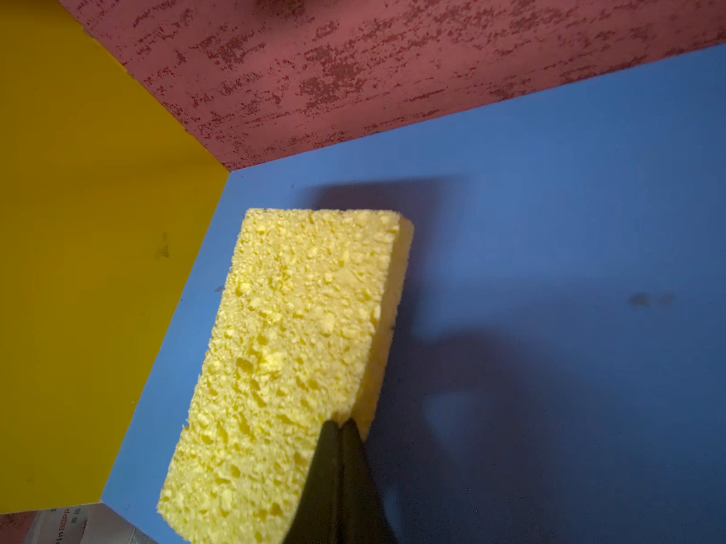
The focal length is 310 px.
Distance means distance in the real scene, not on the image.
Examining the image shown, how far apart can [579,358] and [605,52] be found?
261 mm

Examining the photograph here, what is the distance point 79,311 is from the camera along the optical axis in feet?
0.447

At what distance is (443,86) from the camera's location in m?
0.281

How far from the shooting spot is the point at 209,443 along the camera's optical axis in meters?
0.103

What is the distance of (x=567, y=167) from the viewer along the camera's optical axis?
12.2 centimetres

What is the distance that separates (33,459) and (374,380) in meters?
0.158

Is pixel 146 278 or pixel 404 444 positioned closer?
pixel 404 444

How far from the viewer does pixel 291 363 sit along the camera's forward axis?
0.100 meters

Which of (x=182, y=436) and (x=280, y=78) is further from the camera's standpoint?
(x=280, y=78)

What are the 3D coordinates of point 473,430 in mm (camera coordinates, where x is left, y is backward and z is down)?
(-34, -100, 46)

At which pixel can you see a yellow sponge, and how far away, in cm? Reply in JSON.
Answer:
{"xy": [295, 359], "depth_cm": 10.0}

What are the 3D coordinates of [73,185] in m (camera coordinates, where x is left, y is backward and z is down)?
(0.141, -0.134, -0.040)

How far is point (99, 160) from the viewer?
144 millimetres

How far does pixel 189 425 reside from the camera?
0.108 m

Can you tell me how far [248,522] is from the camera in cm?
9.1

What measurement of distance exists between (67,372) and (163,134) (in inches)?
5.22

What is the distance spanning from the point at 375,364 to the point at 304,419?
27 mm

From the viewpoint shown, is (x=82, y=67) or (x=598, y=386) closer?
(x=598, y=386)
